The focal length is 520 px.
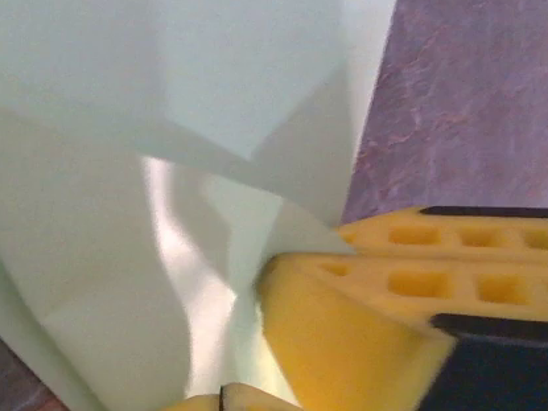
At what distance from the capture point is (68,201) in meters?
0.070

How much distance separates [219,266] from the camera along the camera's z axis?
0.302ft

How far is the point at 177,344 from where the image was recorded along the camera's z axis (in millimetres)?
86

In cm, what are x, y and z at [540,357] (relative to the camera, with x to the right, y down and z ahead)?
(3.6, 2.1, 7.3)

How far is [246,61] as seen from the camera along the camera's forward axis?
3.83 inches

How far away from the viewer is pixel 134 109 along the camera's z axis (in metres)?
0.079

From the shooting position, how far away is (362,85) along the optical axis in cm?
13.0

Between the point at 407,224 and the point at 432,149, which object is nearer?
the point at 407,224

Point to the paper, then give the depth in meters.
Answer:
(112,102), 0.076 meters

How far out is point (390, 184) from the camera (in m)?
0.148

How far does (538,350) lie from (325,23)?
0.252 ft

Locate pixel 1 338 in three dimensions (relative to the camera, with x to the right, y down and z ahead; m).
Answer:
(-0.037, 0.018, 0.067)

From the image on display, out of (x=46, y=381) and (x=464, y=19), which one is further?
(x=464, y=19)

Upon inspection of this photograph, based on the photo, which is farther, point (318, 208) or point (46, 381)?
point (318, 208)

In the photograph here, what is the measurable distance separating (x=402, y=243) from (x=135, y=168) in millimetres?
60

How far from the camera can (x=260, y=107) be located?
102 mm

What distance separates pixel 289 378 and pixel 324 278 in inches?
0.85

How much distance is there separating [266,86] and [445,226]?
0.047 meters
